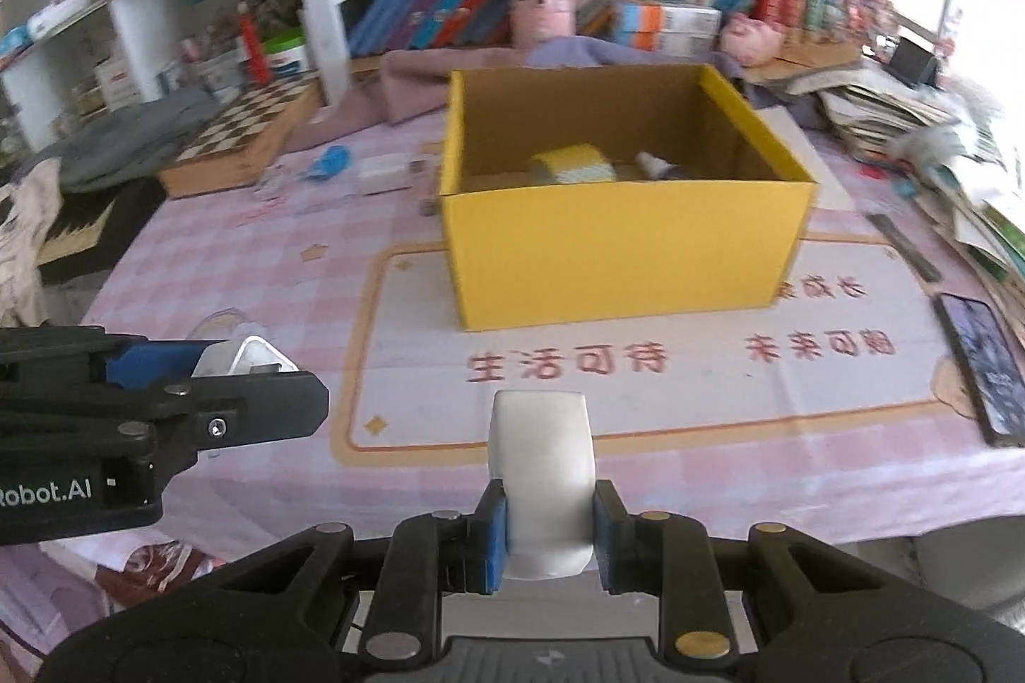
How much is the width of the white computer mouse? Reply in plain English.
The true width of the white computer mouse is 1in.
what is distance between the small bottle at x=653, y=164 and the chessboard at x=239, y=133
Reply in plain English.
The small bottle and the chessboard are 20in apart.
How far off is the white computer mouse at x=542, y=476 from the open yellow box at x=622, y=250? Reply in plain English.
The 3D distance between the open yellow box and the white computer mouse comes to 9in.
